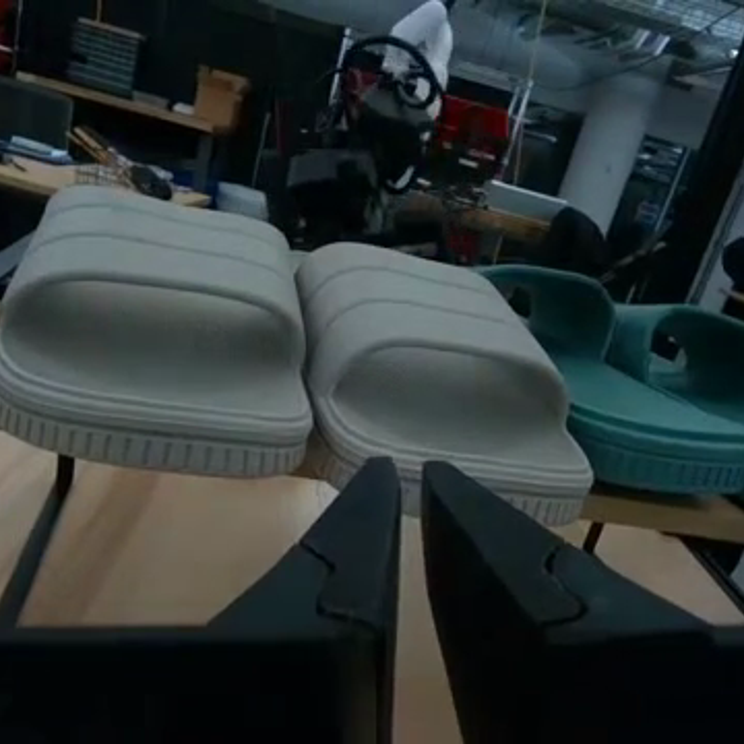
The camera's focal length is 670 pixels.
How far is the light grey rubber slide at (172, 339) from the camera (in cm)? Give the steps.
True size ≈ 9.5 cm
Edge pixels: (3, 304), (301, 366)
Size in the image = √((301 − 3)² + (366 − 304)²) = 304 px
Distance from the camera = focal length × true size / size in the image = 670 × 9.5 / 304 = 20.9 cm
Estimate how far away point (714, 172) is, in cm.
69.7
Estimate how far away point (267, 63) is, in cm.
494.7
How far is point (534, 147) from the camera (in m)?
5.031
